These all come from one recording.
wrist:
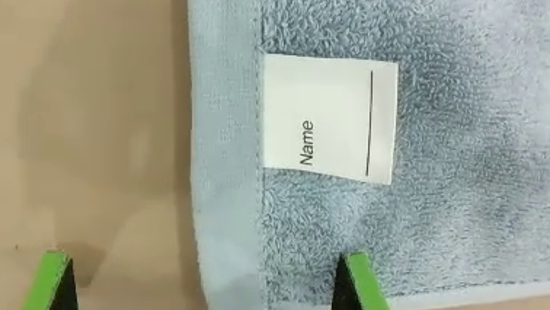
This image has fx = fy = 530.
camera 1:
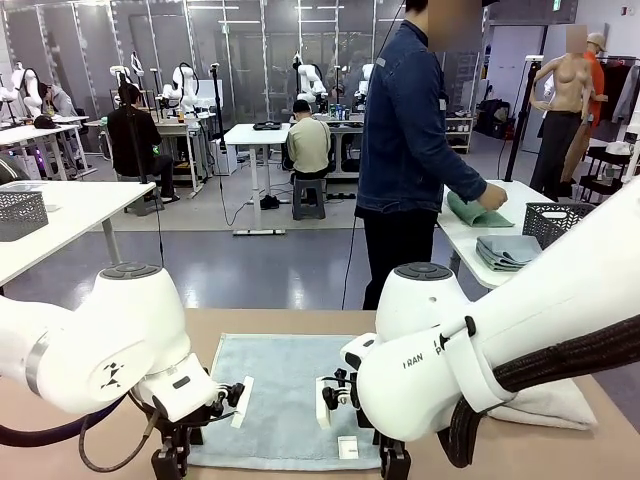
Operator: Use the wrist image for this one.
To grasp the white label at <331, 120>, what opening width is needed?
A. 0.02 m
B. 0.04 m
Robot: B
